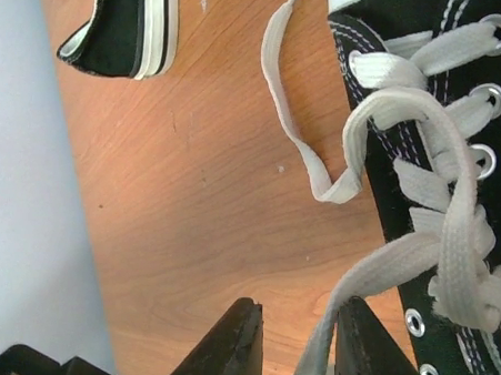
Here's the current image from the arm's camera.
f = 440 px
[request] If only the right half of the picture were kept, would the knot at x=494, y=289 be cropped out?
[reply] No.
[request] If the knot at x=494, y=289 were shoved to the right across the picture, would it head toward the middle or the edge?
[reply] The edge.
